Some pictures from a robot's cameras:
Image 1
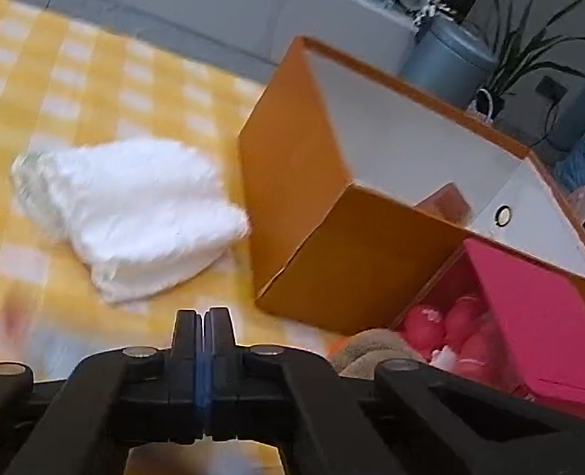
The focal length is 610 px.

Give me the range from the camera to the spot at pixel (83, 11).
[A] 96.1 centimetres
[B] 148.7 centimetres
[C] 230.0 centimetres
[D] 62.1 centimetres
[B] 148.7 centimetres
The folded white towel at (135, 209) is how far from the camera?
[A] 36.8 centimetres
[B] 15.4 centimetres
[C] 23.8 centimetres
[A] 36.8 centimetres
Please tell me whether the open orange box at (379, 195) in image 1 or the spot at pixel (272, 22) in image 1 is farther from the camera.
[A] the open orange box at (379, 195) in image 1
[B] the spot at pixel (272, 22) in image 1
[B] the spot at pixel (272, 22) in image 1
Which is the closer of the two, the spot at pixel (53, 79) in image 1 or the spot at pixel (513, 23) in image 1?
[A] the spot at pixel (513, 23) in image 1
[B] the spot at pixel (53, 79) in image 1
[B] the spot at pixel (53, 79) in image 1
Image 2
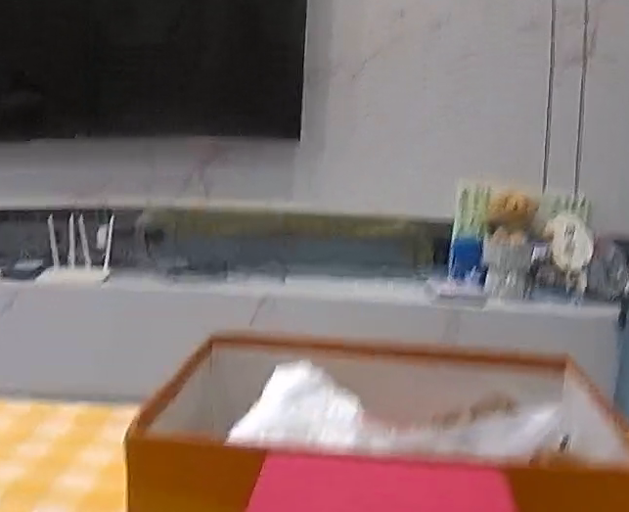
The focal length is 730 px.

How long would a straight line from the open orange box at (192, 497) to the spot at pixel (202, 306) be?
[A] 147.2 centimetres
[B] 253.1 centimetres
[A] 147.2 centimetres
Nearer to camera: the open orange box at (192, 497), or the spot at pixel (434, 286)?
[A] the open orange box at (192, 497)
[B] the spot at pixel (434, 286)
[A] the open orange box at (192, 497)
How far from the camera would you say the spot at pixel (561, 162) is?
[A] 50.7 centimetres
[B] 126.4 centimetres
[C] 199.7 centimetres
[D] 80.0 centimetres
[C] 199.7 centimetres
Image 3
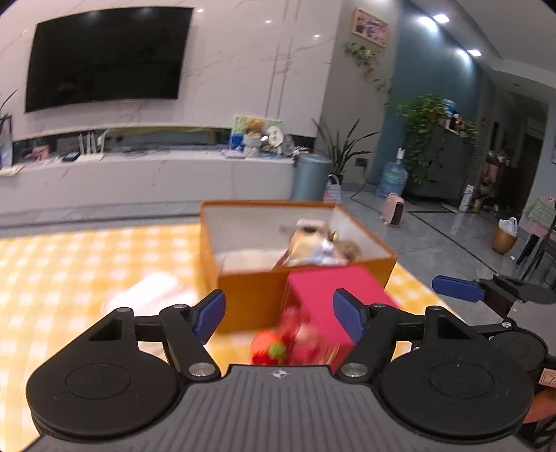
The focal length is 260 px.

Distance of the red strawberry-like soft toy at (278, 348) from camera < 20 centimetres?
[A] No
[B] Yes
[A] No
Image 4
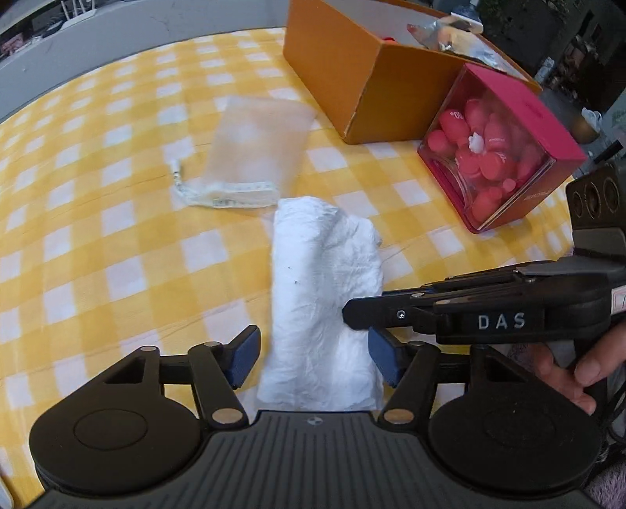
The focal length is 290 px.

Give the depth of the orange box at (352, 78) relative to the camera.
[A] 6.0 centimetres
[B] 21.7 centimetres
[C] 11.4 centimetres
[B] 21.7 centimetres
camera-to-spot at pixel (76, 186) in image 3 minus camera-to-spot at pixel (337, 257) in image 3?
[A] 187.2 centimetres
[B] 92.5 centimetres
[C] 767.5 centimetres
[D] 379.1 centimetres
[B] 92.5 centimetres
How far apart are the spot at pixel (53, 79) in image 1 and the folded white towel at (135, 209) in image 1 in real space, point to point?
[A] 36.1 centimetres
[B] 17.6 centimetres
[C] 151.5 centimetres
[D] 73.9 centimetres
[B] 17.6 centimetres
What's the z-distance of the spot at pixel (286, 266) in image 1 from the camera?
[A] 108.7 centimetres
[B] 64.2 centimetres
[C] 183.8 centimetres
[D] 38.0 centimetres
[D] 38.0 centimetres
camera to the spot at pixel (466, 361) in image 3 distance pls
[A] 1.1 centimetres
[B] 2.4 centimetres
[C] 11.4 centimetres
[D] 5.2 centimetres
[D] 5.2 centimetres
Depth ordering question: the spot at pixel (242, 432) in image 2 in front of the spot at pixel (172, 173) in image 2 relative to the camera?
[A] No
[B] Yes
[B] Yes
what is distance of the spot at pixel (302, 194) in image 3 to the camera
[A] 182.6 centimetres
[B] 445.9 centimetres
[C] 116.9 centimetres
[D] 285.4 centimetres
[A] 182.6 centimetres
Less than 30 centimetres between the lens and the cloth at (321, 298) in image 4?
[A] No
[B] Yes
[B] Yes
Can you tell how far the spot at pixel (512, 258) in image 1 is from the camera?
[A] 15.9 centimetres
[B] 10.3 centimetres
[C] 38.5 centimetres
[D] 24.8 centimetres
[C] 38.5 centimetres
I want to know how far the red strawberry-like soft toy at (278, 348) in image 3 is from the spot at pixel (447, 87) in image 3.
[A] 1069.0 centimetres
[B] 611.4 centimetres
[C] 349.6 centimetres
[C] 349.6 centimetres
